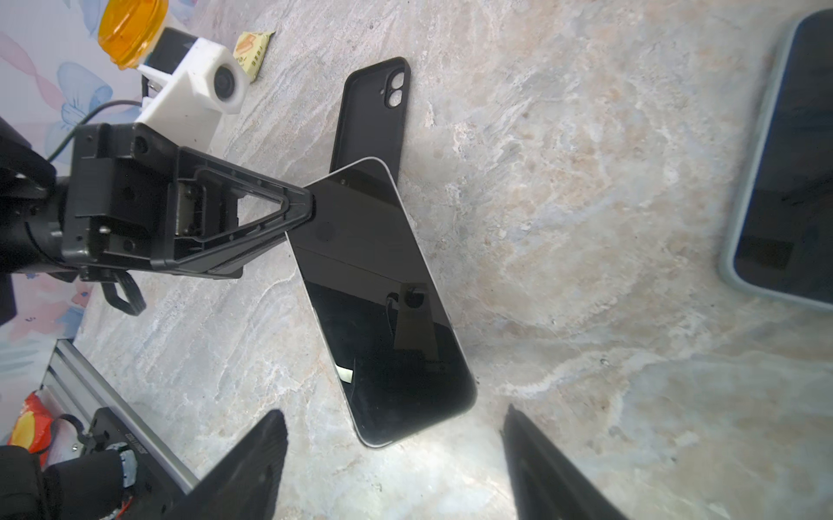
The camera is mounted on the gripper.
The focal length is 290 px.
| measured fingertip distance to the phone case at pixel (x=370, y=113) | 11 inches. |
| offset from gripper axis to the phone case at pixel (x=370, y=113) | 1 inch left, 3 inches up. |
